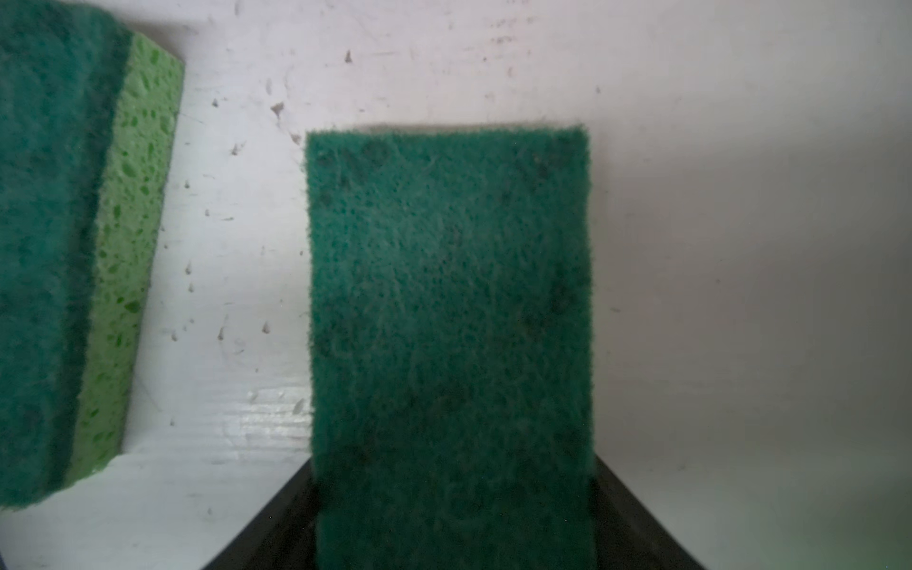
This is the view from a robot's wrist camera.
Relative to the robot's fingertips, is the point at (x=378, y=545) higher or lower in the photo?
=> Lower.
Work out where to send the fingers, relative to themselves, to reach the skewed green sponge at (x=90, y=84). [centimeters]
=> 8.3 cm to the left, 9.2 cm up, 2.5 cm forward.
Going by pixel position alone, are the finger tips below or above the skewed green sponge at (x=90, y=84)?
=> Below.
